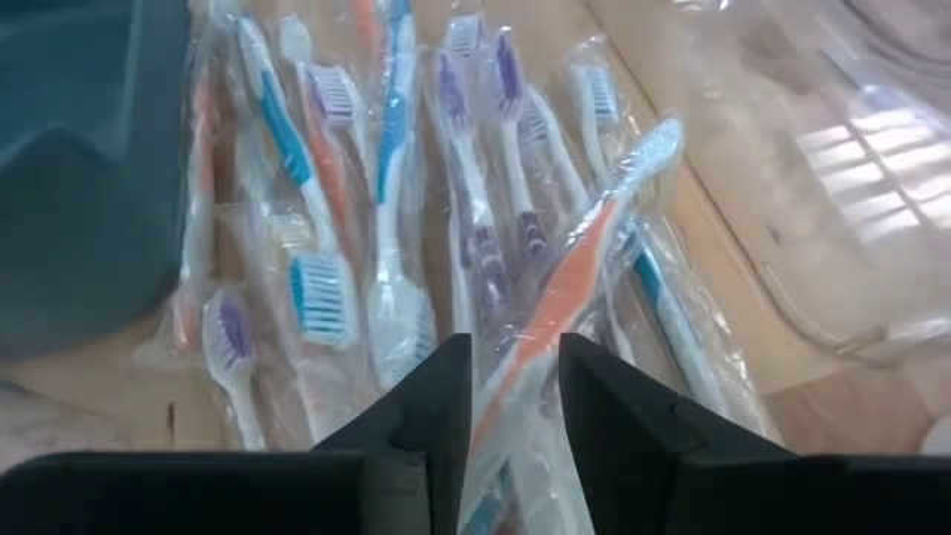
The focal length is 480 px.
The side of the gripper that the white toothbrush at <229, 355> is on is the left.
To face the white toothbrush at <229, 355> head-on, the arm should shift in its camera frame down.
